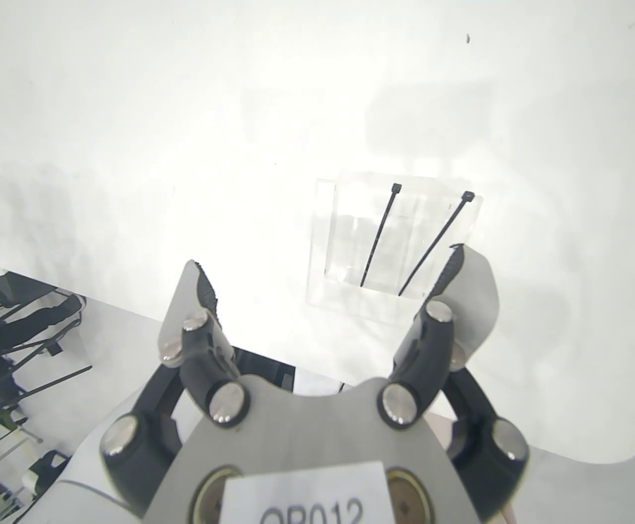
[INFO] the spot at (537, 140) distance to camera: 13.4 centimetres
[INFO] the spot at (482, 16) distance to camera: 12.5 centimetres
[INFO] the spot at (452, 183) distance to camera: 15.4 centimetres
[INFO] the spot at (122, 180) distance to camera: 24.0 centimetres
